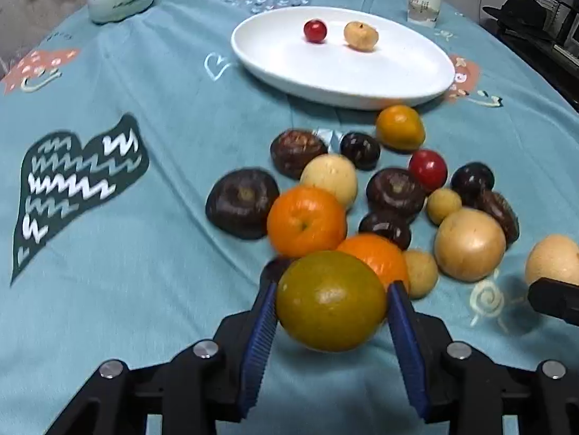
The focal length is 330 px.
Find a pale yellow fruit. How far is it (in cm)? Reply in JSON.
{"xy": [332, 172], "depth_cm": 20.0}
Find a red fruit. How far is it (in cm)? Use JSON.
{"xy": [427, 165], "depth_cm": 23.0}
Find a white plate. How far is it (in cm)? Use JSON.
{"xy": [406, 69], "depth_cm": 36.8}
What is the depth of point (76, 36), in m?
0.375
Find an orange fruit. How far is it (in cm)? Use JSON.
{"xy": [305, 220], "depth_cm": 16.9}
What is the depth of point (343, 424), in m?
0.127
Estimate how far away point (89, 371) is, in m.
0.121
